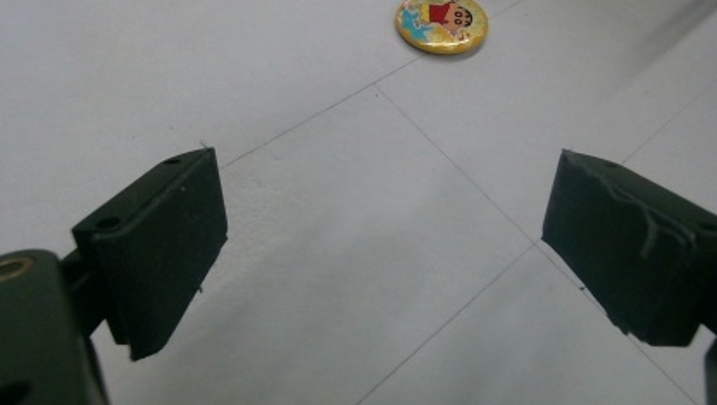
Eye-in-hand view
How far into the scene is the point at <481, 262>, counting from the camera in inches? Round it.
~5 inches
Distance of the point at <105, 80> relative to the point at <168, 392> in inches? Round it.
~5 inches
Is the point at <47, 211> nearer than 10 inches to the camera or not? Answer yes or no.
Yes
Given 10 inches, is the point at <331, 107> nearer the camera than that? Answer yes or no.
Yes
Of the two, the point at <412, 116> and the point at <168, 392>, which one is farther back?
The point at <412, 116>
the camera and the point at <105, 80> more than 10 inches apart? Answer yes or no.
No
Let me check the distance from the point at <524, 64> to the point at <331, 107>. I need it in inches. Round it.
~4 inches
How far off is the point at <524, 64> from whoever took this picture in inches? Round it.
~7 inches
